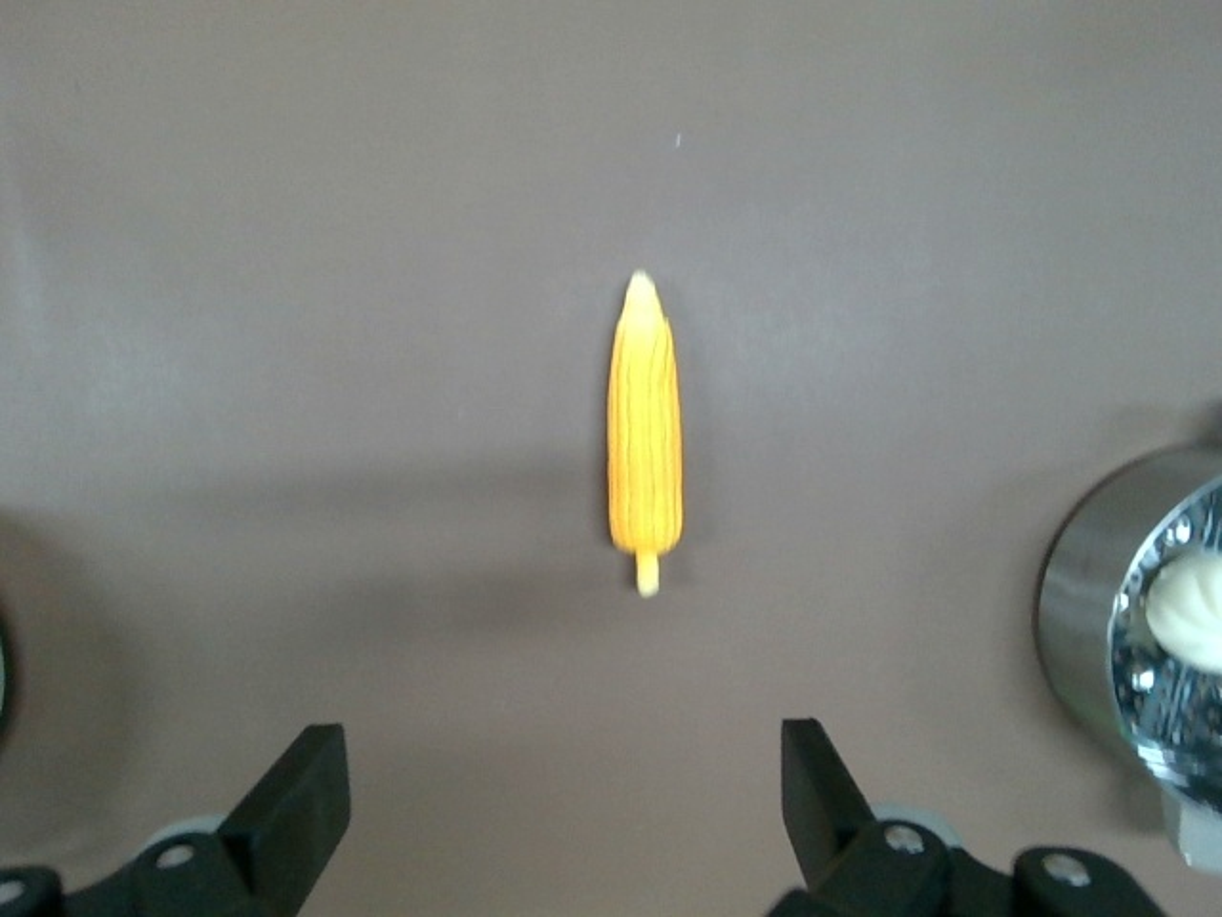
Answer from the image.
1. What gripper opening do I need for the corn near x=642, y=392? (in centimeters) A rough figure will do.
5
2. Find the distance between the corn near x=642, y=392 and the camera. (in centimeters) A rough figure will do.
46
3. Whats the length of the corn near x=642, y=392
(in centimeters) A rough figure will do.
21
